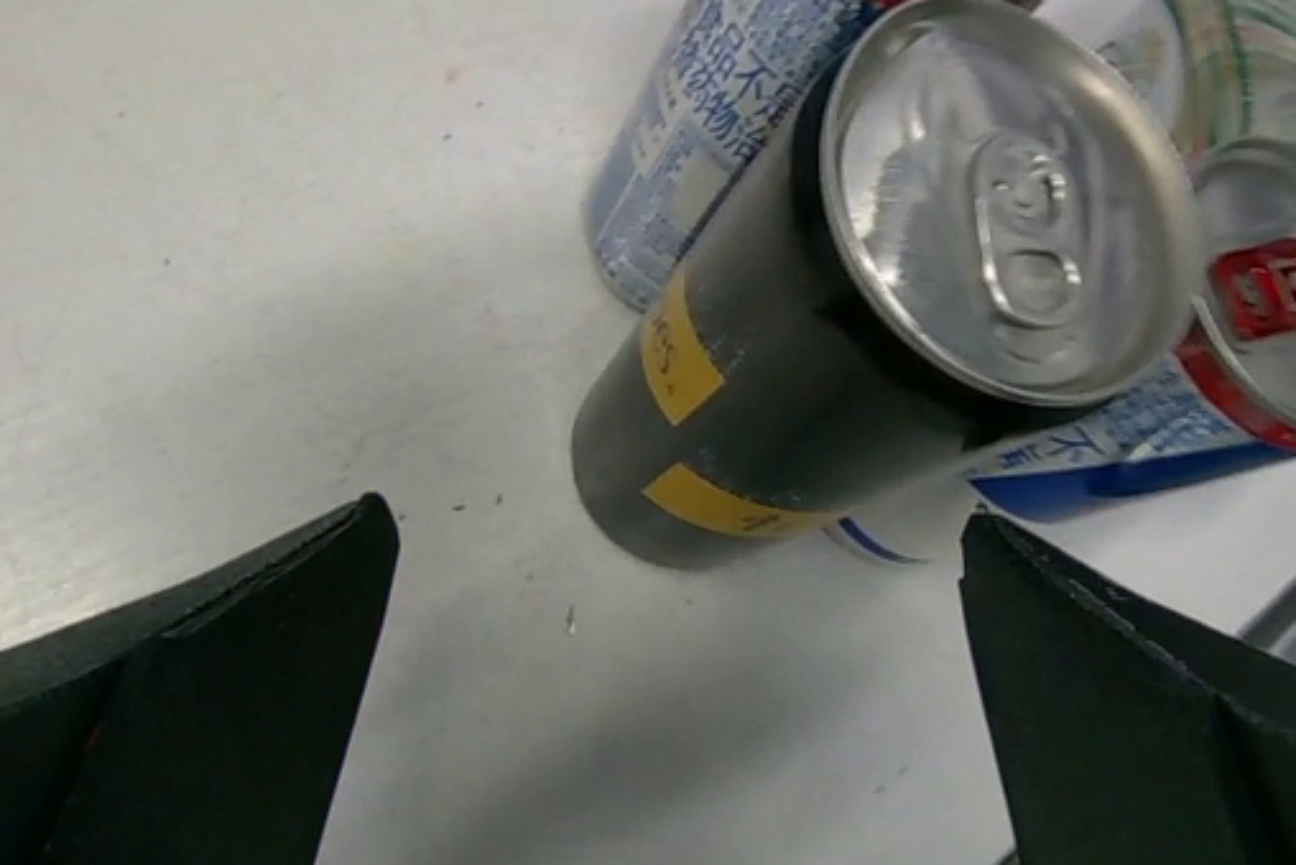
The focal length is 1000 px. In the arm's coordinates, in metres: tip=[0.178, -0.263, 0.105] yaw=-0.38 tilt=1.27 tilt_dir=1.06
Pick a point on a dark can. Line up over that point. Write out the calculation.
Dark can: at (868, 307)
Where the gripper would land: (534, 621)
Gap right in the image ~ 0.004 m
Gap up in the image ~ 0.014 m
Image right, in the arm's axes = (cos(yaw), sin(yaw)) = (cos(-0.38), sin(-0.38)) = (0.929, -0.371)
Image up, in the arm's axes = (-sin(yaw), cos(yaw)) = (0.371, 0.929)
Move = gap right * image right + gap up * image up = 0.004 * (0.929, -0.371) + 0.014 * (0.371, 0.929) = (0.009, 0.012) m
New position = tip + move = (0.178, -0.263) + (0.009, 0.012) = (0.187, -0.251) m
Distance to move = sqrt(0.009**2 + 0.012**2) = 0.015 m
Lined up before moving (within 0.02 m)? 0.015 < 0.02, so yes
